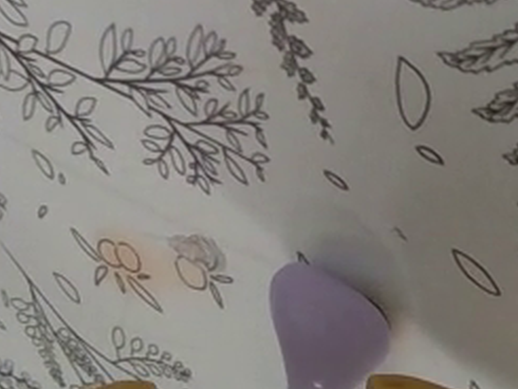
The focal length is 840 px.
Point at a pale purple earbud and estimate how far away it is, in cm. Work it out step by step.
Location: (328, 328)
Endpoints: (284, 358), (385, 349)
Apparent span = √((385 - 284)² + (358 - 349)²) = 101 px
True span ≈ 1.3 cm
Distance from the camera = focal length · true span / apparent span = 840 · 1.3 / 101 = 10.8 cm
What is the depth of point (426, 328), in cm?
10.3
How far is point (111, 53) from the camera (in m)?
0.117
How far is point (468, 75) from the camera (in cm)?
8.8
